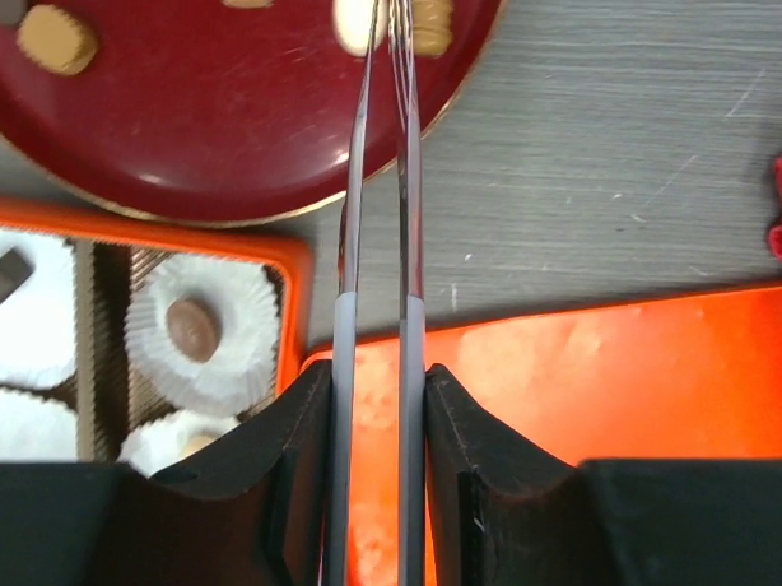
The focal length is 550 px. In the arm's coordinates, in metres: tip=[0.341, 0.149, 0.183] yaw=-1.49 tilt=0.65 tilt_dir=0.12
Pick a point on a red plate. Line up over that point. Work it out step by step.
Red plate: pixel (192, 133)
Spot straight below the gripper: (387, 275)
Offset right in the picture ~ -0.104 m
Offset up in the picture ~ 0.077 m
Picture right, in the arm's axes = (cos(yaw), sin(yaw)) = (cos(-1.49), sin(-1.49)) = (0.081, -0.997)
Picture up, in the arm's axes = (-sin(yaw), cos(yaw)) = (0.997, 0.081)
Move = offset right * picture right + offset up * picture up = -0.104 * (0.081, -0.997) + 0.077 * (0.997, 0.081) = (0.068, 0.110) m
Goal = tip + move = (0.341, 0.149) + (0.068, 0.110) = (0.409, 0.259) m
Length of the move = sqrt(0.068**2 + 0.110**2) = 0.129 m
Lined up before moving (within 0.02 m)? 0.129 >= 0.02, so no
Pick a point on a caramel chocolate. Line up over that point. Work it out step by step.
Caramel chocolate: pixel (5, 275)
Spot straight below the gripper: (387, 275)
Offset right in the picture ~ -0.202 m
Offset up in the picture ~ 0.002 m
Picture right, in the arm's axes = (cos(yaw), sin(yaw)) = (cos(-1.49), sin(-1.49)) = (0.081, -0.997)
Picture up, in the arm's axes = (-sin(yaw), cos(yaw)) = (0.997, 0.081)
Move = offset right * picture right + offset up * picture up = -0.202 * (0.081, -0.997) + 0.002 * (0.997, 0.081) = (-0.014, 0.202) m
Goal = tip + move = (0.341, 0.149) + (-0.014, 0.202) = (0.327, 0.351) m
Length of the move = sqrt((-0.014)**2 + 0.202**2) = 0.202 m
Lined up before moving (within 0.02 m)? 0.202 >= 0.02, so no
